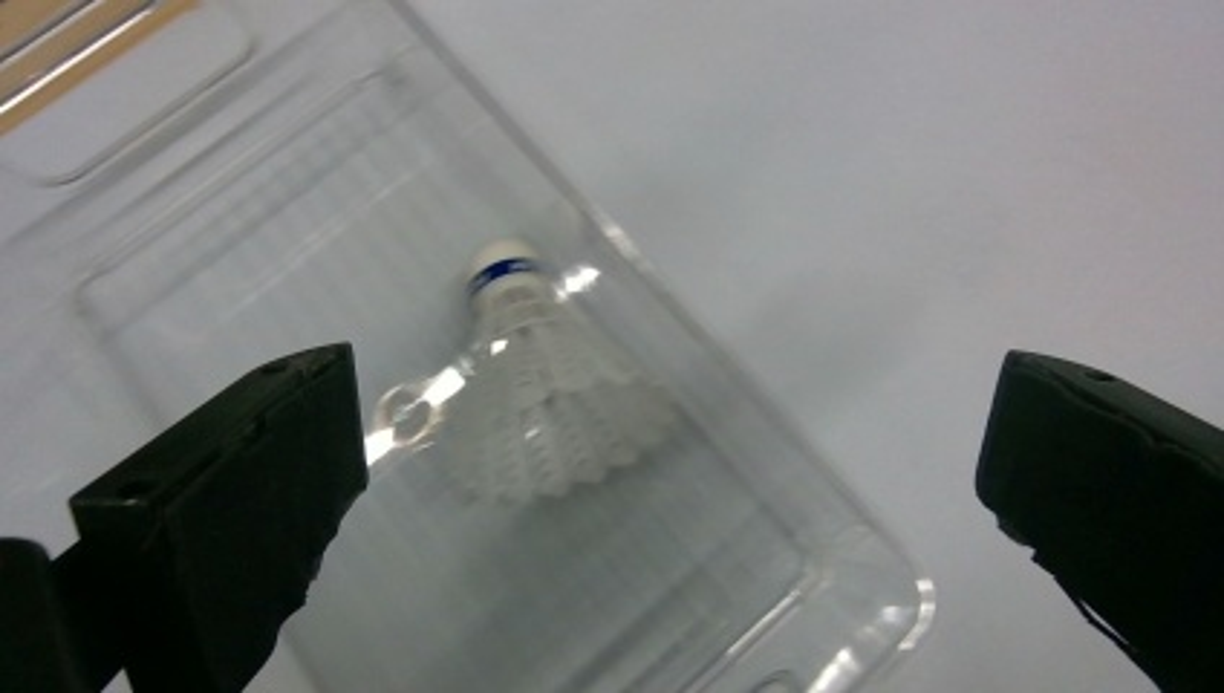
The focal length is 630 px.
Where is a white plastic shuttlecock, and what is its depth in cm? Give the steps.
Location: (547, 411)
Edge pixels: (471, 493), (587, 321)
Span in the image = sqrt((587 - 471)**2 + (493 - 321)**2) = 207 px
Actual span ~ 7.0 cm
Distance = focal length * actual span / span in the image = 630 * 7.0 / 207 = 21.3 cm
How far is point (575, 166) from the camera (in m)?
0.235
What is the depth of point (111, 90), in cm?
25.8
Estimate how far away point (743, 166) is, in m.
0.230
